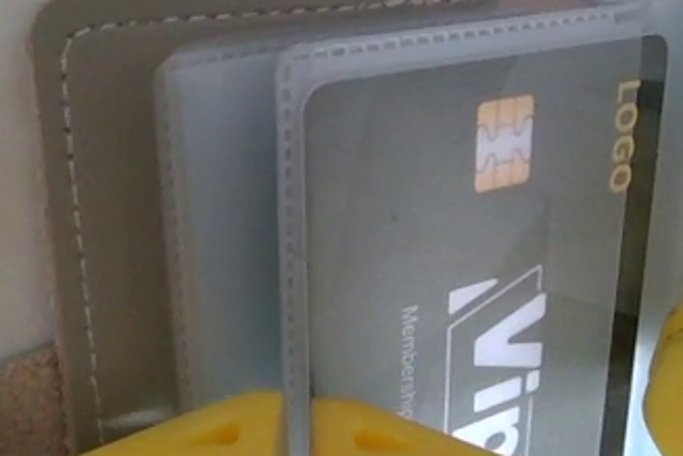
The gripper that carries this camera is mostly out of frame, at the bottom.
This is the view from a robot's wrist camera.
how far r the fingers from the dark grey credit card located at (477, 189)
[m] Reply in plain English.

The gap between the jaw tips and the dark grey credit card is about 0.037 m.

